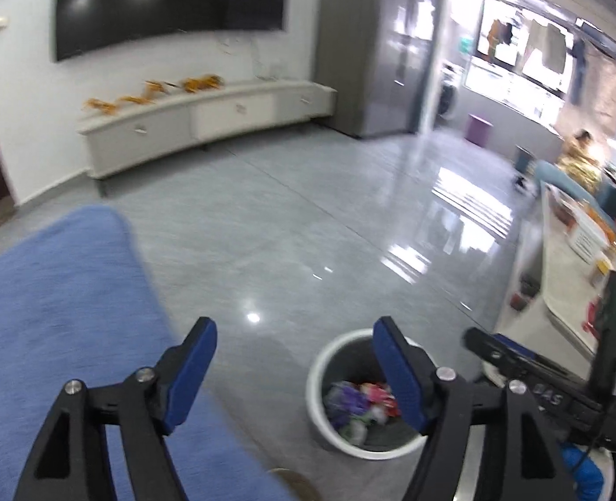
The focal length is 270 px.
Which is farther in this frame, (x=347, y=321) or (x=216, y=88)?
(x=216, y=88)

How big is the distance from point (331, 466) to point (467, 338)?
0.527 meters

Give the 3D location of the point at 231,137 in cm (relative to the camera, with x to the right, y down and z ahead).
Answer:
(-55.4, -83.4, 180.2)

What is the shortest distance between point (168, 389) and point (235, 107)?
1699 mm

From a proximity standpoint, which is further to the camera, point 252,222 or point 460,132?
point 460,132

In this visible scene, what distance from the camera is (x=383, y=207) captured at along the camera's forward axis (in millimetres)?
1303

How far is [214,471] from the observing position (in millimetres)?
144

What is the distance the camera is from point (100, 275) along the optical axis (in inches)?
10.09

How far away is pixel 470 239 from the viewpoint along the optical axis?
3.944 ft

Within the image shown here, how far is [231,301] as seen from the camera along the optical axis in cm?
79.6

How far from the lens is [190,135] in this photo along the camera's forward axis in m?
1.350

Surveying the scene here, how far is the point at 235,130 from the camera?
154.3cm

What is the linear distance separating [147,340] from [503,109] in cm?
409.9

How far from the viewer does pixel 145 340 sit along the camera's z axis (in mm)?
214

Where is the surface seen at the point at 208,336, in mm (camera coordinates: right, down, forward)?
(-42, 36, 104)

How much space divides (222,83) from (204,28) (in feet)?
1.353

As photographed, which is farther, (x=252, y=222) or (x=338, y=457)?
(x=252, y=222)
